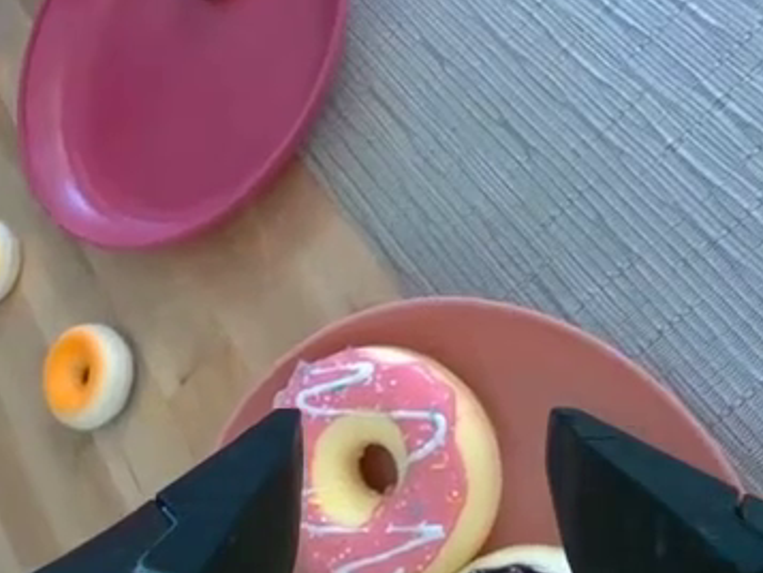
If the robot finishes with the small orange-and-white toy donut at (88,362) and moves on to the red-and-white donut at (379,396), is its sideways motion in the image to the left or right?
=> Right.
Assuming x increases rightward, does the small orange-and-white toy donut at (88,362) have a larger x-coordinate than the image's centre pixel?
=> No.
